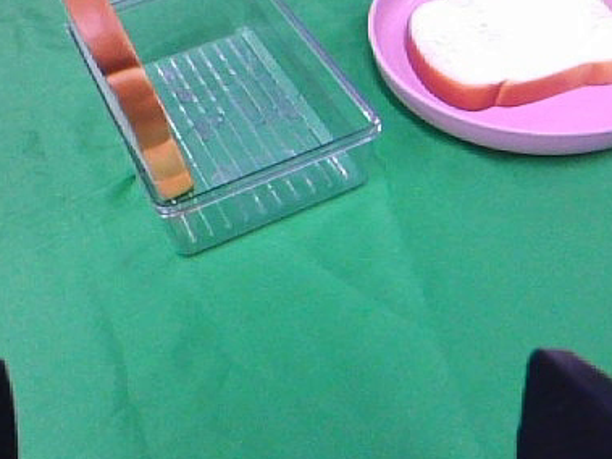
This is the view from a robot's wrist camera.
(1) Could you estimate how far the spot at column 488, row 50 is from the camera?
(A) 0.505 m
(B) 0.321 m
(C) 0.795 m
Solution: (A) 0.505 m
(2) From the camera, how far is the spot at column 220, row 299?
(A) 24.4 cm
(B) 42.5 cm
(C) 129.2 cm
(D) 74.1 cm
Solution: (B) 42.5 cm
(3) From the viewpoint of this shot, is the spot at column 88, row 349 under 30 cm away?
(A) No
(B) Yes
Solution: (A) No
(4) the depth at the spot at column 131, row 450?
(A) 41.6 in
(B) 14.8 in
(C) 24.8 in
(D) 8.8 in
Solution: (B) 14.8 in
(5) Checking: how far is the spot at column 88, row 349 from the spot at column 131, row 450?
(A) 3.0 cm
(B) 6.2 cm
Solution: (B) 6.2 cm
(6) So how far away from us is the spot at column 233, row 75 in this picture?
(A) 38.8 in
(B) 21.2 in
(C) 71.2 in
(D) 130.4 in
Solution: (B) 21.2 in
